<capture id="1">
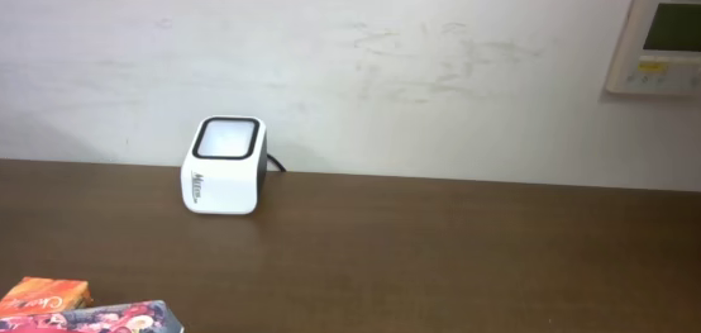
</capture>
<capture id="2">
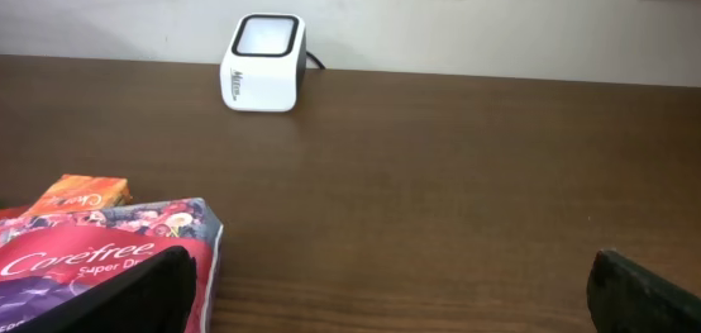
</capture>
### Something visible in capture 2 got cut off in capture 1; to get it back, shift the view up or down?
down

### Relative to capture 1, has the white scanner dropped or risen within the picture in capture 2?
risen

